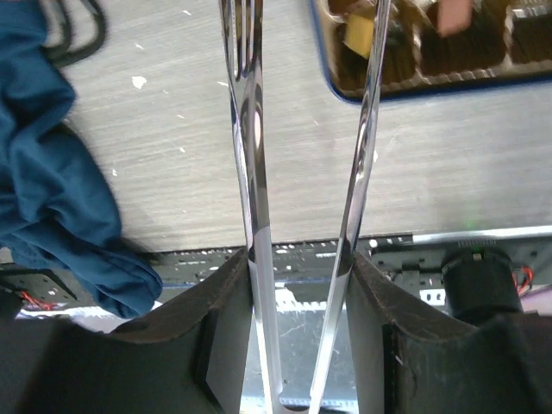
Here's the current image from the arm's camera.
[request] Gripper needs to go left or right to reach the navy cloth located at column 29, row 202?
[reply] left
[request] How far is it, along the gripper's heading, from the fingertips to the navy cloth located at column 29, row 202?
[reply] 13.4 cm
